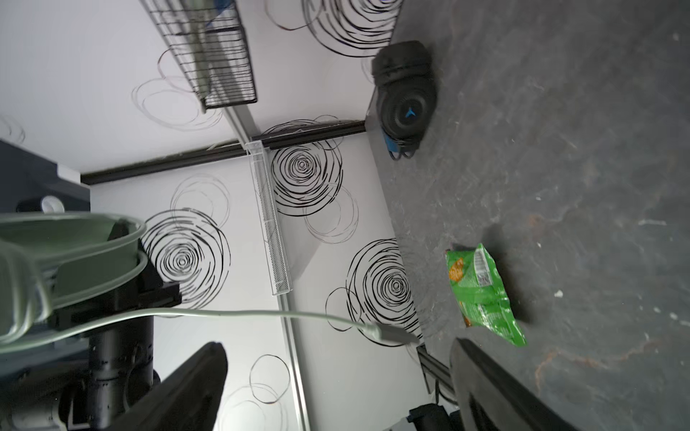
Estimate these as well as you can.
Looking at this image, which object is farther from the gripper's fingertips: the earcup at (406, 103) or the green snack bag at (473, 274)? The earcup.
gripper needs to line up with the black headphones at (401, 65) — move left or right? Right.
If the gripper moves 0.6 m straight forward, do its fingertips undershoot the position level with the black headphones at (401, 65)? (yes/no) No.
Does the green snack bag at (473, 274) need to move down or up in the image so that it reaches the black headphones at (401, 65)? Up.
